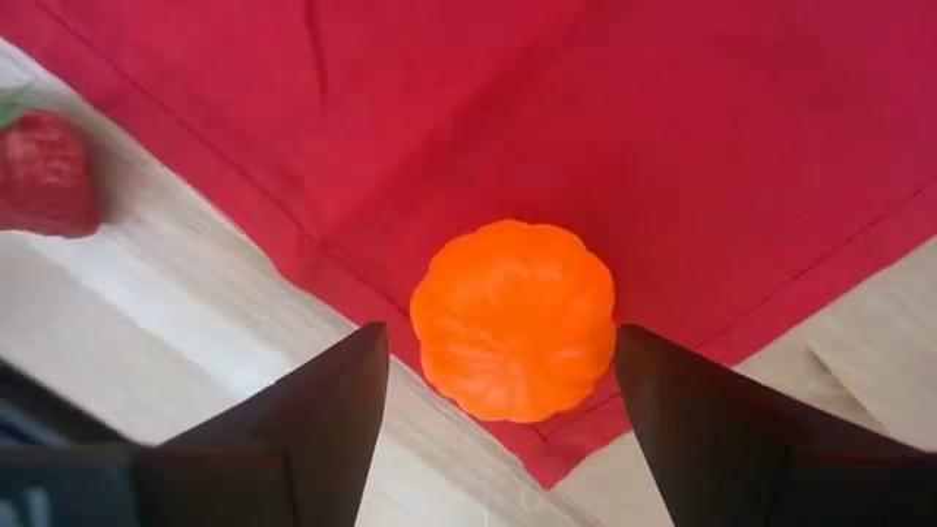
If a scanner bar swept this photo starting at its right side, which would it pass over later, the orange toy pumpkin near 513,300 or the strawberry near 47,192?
the strawberry

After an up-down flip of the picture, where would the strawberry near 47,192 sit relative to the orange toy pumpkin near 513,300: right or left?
left

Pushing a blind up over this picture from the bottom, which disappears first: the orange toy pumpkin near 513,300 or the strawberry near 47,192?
the orange toy pumpkin

